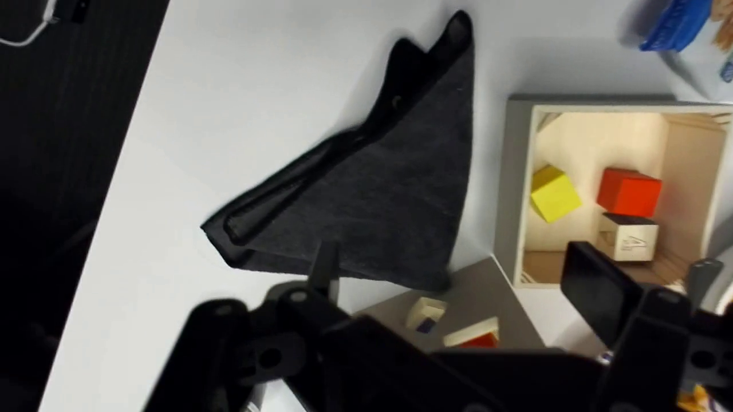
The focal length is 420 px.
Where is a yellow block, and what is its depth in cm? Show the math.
Position in the image: (556, 199)
Endpoints: (538, 171), (563, 215)
Span in pixels = √((563 − 538)² + (215 − 171)²) = 51 px
Real span ≈ 3.9 cm
Distance = focal length × real span / span in pixels = 420 × 3.9 / 51 = 32.1 cm
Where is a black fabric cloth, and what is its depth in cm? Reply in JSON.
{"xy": [378, 202], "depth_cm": 33.3}
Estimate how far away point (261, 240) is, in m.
0.347
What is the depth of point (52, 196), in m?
1.176
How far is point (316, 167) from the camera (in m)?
0.340
